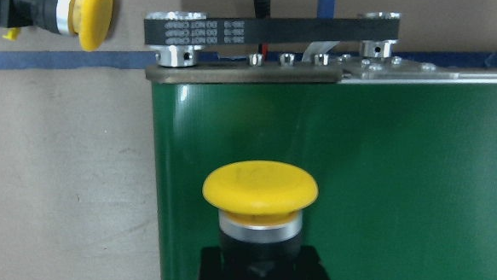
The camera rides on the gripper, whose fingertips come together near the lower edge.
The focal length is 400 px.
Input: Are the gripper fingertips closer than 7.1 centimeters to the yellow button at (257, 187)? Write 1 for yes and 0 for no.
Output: 1
